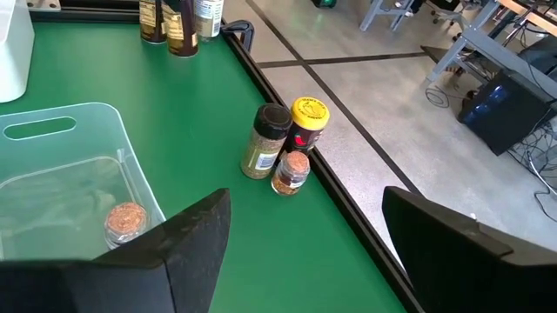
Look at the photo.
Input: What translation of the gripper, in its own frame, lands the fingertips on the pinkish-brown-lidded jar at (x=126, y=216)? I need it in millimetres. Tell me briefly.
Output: That's 150 mm left, 88 mm down and 126 mm forward.
